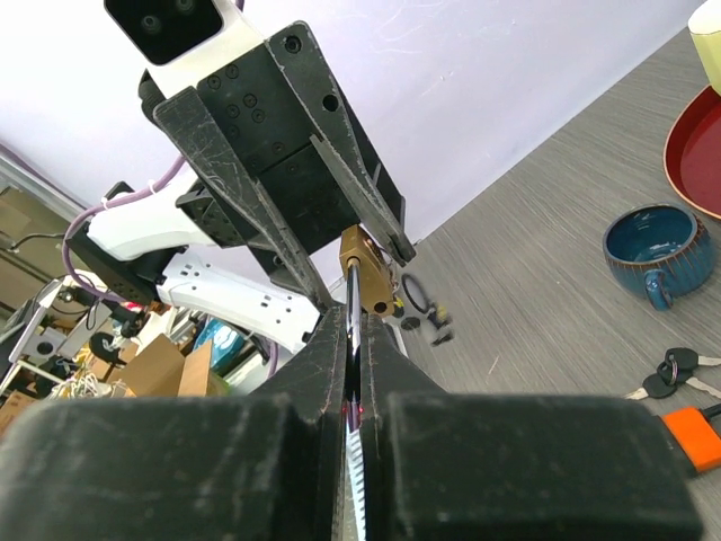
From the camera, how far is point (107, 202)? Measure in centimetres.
45.7 centimetres

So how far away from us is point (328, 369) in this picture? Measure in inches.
3.7 inches

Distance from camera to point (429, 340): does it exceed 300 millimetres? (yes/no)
yes

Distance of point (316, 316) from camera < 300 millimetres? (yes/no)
no

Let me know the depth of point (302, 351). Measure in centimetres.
10.4 centimetres

